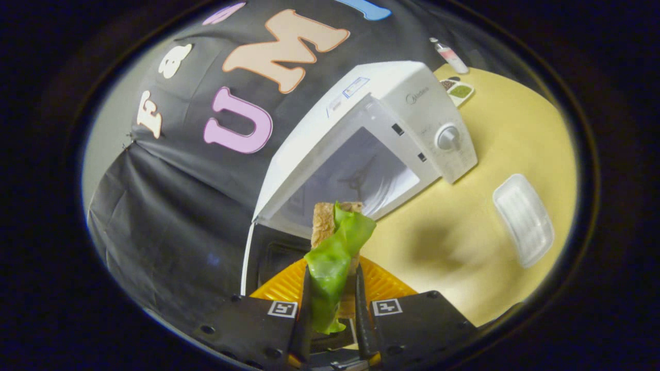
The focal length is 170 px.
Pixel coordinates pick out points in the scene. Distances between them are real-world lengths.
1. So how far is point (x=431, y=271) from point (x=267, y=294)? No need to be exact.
Roughly 29 centimeters
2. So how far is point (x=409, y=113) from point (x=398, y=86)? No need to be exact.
Roughly 4 centimeters
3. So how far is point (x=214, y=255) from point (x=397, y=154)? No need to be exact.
Roughly 101 centimeters
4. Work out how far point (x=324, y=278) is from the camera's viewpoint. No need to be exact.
Roughly 10 centimeters
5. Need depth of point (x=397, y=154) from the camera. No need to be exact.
Roughly 24 centimeters
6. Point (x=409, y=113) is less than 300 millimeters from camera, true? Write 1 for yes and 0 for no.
1
